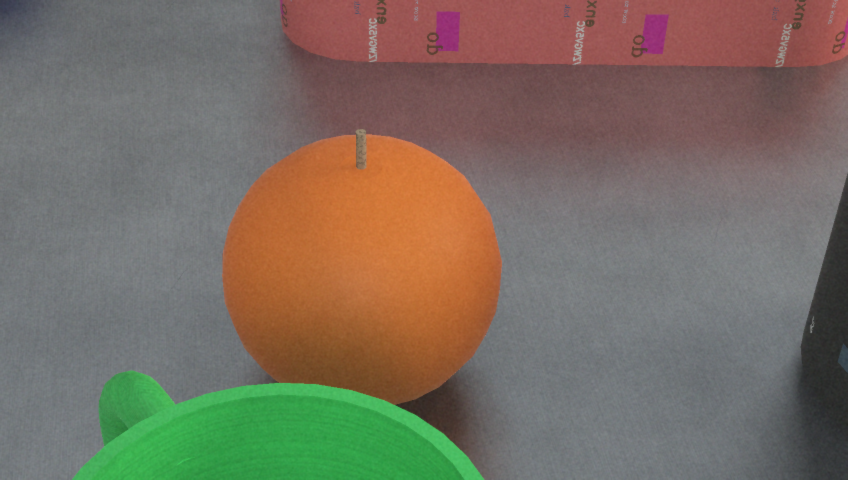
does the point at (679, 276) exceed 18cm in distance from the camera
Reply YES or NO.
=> YES
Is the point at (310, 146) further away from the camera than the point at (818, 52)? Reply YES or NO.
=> NO
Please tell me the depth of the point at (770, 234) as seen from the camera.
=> about 40.7cm
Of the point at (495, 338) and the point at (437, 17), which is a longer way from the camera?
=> the point at (437, 17)
